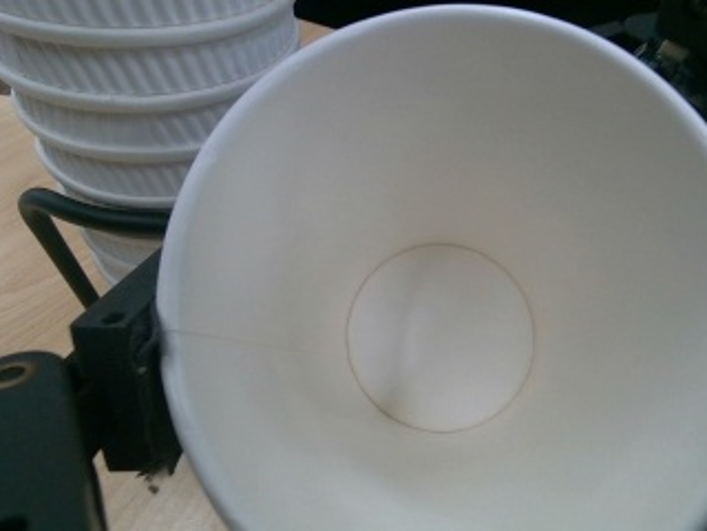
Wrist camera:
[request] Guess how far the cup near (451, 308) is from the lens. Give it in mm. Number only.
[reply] 126
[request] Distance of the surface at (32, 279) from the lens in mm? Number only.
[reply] 278
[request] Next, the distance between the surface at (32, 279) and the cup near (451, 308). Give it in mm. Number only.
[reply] 255
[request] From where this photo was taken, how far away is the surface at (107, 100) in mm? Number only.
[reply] 109
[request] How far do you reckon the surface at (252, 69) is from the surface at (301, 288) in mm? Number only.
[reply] 57
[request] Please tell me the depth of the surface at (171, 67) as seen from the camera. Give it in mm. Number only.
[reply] 108
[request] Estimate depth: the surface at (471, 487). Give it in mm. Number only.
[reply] 90
